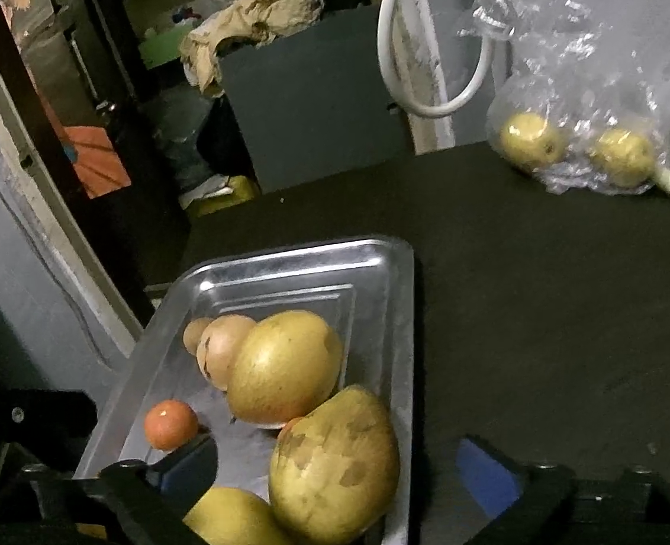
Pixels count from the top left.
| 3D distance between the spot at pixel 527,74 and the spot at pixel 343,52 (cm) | 77 |
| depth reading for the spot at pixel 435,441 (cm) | 21 |
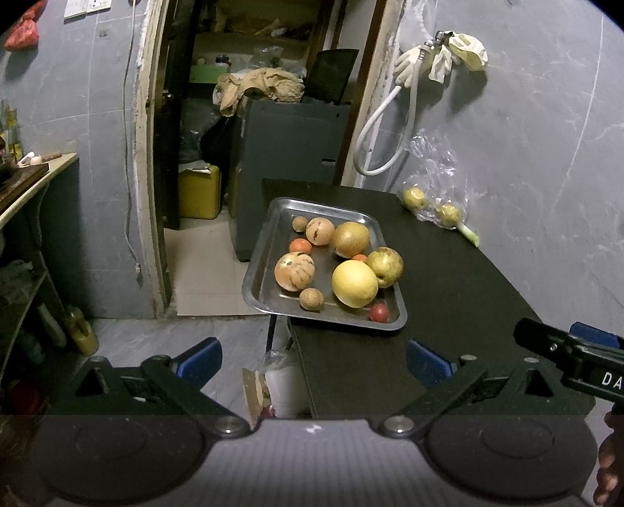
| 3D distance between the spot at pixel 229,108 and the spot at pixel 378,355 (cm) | 158 |
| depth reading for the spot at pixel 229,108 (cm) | 140 |
